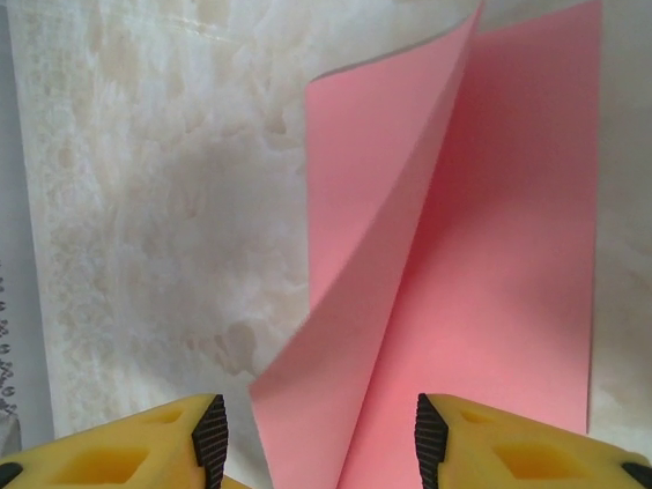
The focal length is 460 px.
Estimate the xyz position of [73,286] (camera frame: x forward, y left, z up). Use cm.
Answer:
(45.8, 25.8, -4.3)

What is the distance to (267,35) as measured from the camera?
182 mm

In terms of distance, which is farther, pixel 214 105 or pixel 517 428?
pixel 214 105

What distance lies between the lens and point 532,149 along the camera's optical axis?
4.32 inches

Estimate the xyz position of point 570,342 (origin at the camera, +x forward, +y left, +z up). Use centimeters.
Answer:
(10.7, -5.8, -2.3)

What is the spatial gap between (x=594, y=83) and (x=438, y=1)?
49 millimetres

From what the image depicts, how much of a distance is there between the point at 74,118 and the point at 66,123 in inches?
1.32

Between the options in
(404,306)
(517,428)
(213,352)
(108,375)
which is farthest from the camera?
(108,375)

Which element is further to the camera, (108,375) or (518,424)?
(108,375)

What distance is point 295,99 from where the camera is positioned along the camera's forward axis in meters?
0.173

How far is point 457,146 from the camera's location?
125 millimetres

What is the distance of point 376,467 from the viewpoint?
0.159m

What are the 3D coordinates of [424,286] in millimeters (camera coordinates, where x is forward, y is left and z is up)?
(137, -30, -12)

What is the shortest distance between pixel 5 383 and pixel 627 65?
0.754m

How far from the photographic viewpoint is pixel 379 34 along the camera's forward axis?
141 millimetres

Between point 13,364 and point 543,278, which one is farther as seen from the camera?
point 13,364

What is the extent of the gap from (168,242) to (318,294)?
13.7 cm

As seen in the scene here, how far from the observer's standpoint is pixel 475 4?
11.7 cm

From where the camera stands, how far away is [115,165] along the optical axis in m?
0.331

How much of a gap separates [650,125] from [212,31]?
0.187 metres

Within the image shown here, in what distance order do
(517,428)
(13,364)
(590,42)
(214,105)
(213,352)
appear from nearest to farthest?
1. (517,428)
2. (590,42)
3. (214,105)
4. (213,352)
5. (13,364)

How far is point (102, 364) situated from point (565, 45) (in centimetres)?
42.3

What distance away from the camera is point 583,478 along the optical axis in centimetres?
6.1
